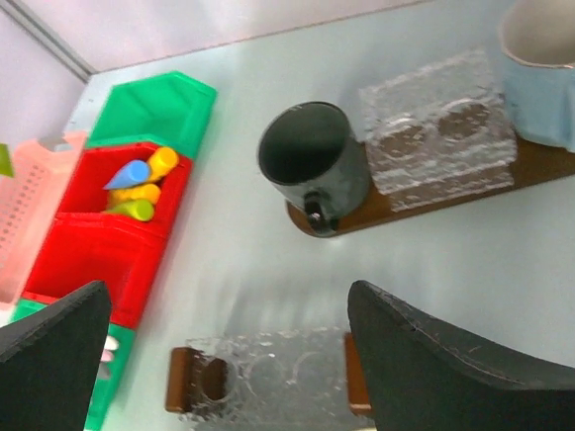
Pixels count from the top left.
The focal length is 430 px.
In 3D, how far are the fingertips from the dark mug @ [311, 153] in m? No need to be exact.
=> ~0.32 meters
